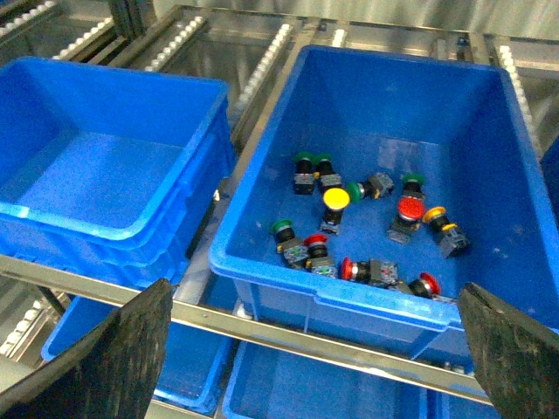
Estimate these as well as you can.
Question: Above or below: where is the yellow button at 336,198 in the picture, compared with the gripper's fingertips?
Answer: above

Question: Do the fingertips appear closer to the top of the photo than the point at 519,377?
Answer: yes

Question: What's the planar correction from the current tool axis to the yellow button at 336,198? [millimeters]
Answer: right: 79 mm / down: 175 mm

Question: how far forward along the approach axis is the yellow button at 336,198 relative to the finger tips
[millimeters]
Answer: approximately 388 mm

